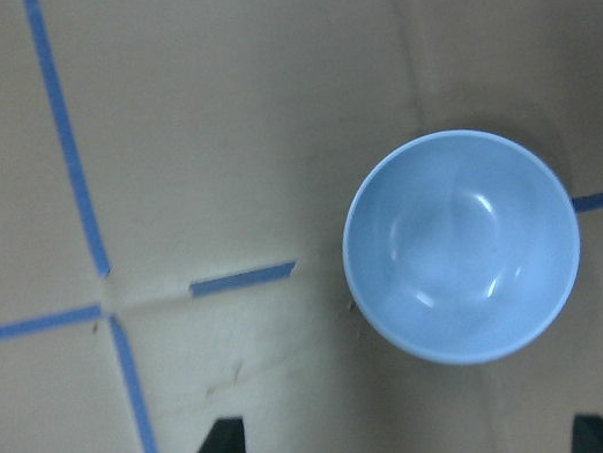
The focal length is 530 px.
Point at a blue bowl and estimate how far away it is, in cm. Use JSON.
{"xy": [461, 246], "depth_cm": 35.1}
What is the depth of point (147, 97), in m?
0.354
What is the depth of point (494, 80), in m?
0.351
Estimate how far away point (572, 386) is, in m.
0.365
